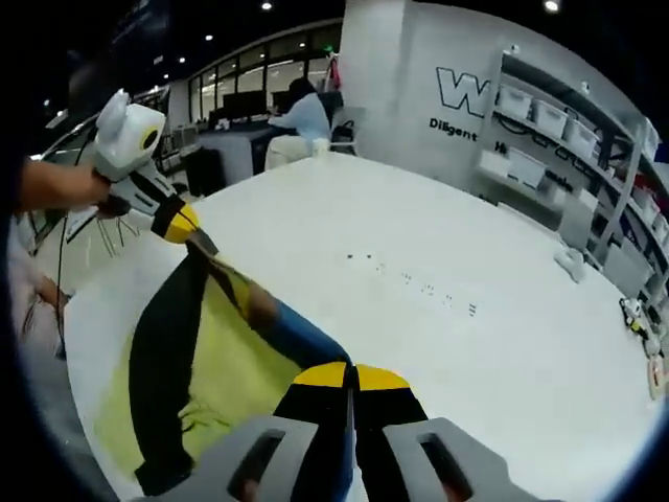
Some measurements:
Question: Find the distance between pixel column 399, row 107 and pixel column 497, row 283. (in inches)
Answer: 93.1

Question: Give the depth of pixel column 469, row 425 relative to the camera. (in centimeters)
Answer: 17.7

